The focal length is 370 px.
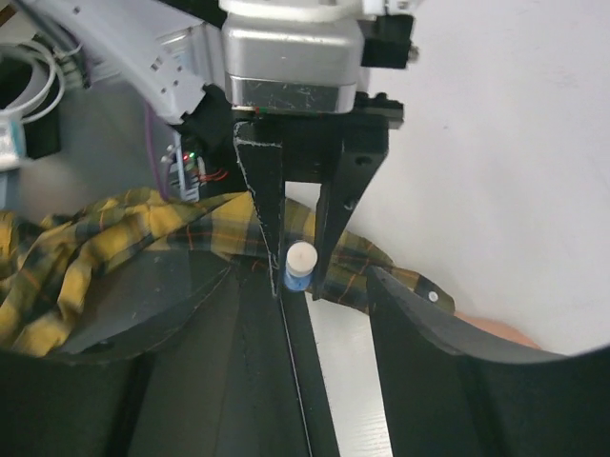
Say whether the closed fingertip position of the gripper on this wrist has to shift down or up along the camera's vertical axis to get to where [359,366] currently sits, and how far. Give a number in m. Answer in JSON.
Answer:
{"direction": "down", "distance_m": 0.157}

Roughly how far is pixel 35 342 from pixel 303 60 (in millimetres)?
609

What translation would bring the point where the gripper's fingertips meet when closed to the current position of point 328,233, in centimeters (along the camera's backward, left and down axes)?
(-6.5, -1.4, -1.7)

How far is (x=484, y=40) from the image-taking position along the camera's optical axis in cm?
61.3

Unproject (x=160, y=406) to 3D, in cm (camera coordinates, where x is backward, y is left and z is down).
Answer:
(-7.1, 2.8, 3.3)

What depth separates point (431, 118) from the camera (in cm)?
58.3

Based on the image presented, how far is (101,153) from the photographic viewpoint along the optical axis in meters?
0.659

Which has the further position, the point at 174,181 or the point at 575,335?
the point at 174,181

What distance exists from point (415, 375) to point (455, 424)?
0.068 feet

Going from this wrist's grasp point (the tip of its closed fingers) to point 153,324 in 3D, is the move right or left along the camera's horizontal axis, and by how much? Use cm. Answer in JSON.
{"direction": "left", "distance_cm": 3.6}

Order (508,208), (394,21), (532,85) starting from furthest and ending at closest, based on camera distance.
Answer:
(532,85) → (508,208) → (394,21)

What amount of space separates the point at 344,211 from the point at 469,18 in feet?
2.016

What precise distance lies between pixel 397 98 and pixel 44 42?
68.7cm

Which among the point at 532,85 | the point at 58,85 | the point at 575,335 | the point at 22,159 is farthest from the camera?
the point at 58,85

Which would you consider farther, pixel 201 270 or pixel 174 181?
pixel 174 181

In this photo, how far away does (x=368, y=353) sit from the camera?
49.0cm

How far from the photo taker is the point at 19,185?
0.669 metres

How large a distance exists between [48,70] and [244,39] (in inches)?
31.26

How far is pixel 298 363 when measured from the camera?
503mm

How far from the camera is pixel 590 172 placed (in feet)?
1.699

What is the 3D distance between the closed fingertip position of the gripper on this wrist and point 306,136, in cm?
7.3

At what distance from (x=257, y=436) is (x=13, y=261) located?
463 mm

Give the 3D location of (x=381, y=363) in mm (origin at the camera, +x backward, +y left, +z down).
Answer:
(-123, -25, 43)

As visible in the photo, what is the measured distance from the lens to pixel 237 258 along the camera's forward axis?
53.5 cm

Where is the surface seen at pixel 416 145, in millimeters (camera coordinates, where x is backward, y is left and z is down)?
(-573, -170, -136)

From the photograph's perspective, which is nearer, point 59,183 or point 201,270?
point 201,270

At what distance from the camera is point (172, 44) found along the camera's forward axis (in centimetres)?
72.0
